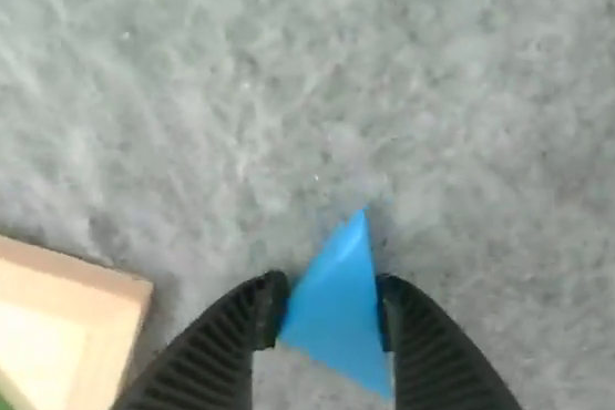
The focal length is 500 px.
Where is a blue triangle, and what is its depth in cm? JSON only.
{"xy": [336, 310], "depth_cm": 12.0}
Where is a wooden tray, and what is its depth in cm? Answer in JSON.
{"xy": [68, 279], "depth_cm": 11.6}
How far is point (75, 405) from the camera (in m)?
0.130
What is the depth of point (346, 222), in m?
0.127
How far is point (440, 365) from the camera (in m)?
0.096
